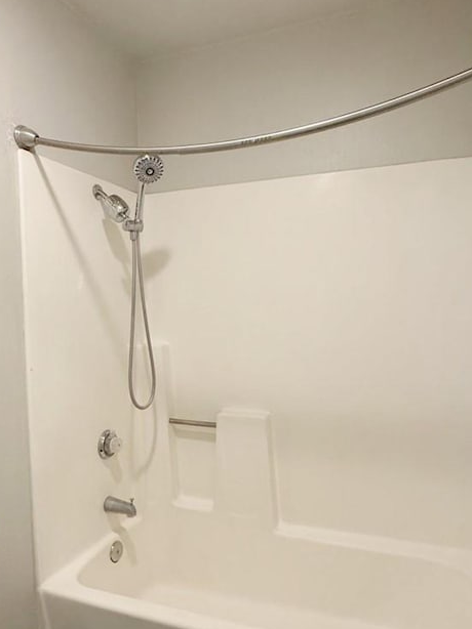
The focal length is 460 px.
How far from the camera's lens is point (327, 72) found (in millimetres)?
1902

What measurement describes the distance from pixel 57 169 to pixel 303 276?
1.00 m

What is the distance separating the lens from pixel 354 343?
184cm

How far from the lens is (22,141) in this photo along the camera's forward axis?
1.48 metres

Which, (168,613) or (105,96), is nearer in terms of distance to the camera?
(168,613)

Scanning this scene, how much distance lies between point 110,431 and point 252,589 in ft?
2.88

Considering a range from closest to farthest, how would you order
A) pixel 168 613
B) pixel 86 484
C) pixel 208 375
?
1. pixel 168 613
2. pixel 86 484
3. pixel 208 375

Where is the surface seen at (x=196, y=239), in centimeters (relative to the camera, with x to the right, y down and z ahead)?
(-18, -33, 206)

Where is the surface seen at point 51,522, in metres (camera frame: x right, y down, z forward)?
(-0.63, 0.71, 1.52)

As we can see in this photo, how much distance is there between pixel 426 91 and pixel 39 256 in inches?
48.8

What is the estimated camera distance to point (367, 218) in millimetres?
1826

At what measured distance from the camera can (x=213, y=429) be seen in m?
2.04

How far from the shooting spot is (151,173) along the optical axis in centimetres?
168

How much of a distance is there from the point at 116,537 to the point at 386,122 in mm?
1919

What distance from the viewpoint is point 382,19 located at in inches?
72.2

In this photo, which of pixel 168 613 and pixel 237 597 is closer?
pixel 168 613

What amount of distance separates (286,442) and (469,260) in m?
0.99

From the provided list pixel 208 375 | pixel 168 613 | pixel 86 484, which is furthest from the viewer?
pixel 208 375

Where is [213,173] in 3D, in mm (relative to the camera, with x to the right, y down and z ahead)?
(-100, -620, 2074)

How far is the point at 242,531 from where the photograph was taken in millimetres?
1914

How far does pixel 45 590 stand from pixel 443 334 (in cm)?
164

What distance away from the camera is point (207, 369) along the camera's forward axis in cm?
205
